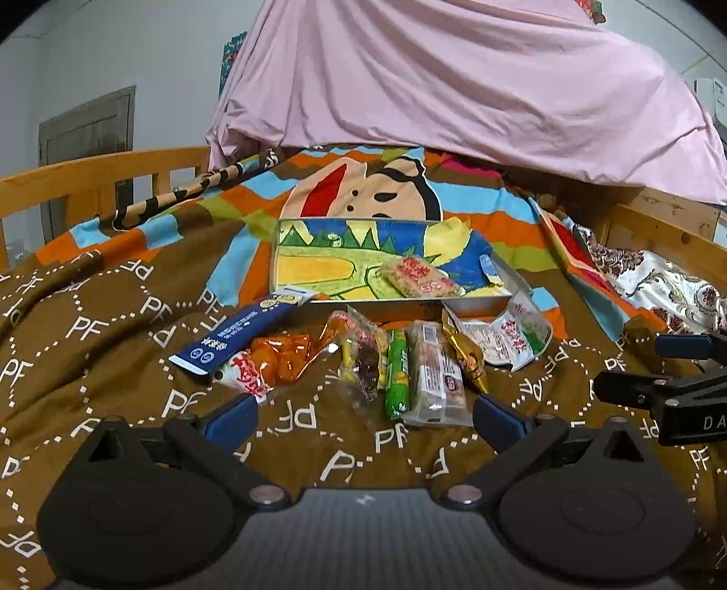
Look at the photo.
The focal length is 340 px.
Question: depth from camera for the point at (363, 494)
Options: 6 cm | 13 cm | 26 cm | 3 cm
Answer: 6 cm

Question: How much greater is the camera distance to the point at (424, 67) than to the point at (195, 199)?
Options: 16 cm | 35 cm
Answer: 16 cm

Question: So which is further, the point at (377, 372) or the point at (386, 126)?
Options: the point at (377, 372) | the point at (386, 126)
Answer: the point at (386, 126)

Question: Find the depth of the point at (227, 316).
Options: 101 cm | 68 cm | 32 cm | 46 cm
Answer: 32 cm

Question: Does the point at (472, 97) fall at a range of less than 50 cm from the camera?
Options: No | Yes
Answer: No

